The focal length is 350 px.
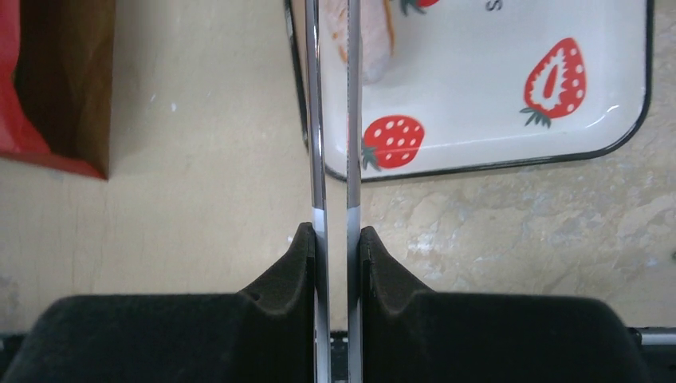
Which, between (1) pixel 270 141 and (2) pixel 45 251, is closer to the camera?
(1) pixel 270 141

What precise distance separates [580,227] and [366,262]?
276 millimetres

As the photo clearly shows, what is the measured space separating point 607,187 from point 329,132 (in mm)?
238

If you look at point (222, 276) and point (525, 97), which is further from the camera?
point (222, 276)

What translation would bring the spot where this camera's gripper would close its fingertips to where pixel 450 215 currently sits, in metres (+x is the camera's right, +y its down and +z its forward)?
(0.096, 0.001, 0.156)

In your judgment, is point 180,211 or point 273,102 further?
point 180,211

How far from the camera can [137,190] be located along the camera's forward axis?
1.117 ft

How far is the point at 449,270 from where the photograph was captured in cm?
31.6

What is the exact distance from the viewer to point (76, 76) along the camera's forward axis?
319mm

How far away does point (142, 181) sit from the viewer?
0.338m

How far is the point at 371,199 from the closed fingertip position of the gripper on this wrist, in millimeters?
165

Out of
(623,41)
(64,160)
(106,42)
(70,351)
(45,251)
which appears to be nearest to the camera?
(70,351)

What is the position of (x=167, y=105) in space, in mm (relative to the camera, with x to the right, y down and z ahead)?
(-166, -84, 319)

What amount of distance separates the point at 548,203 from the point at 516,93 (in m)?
0.098

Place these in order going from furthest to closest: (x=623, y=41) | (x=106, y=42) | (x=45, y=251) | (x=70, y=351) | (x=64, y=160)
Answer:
(x=45, y=251) > (x=106, y=42) > (x=64, y=160) > (x=623, y=41) > (x=70, y=351)

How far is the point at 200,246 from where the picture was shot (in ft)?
1.128

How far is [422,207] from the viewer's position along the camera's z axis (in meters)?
0.308

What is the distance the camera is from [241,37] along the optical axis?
0.978 feet

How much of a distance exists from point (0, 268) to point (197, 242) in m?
0.243

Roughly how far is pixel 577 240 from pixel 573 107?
0.374 ft

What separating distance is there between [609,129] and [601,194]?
2.14 inches

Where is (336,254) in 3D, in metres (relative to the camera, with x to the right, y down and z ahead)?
(-0.007, 0.056, 0.328)

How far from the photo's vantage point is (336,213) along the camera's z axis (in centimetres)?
31.9

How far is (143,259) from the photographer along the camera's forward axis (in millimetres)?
355

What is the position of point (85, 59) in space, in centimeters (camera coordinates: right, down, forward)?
(-24.2, -12.8, 31.8)

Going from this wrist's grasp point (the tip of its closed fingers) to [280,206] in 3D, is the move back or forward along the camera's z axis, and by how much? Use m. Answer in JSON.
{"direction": "forward", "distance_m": 0.175}

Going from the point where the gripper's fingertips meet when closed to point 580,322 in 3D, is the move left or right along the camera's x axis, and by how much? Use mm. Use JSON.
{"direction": "right", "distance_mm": 24}
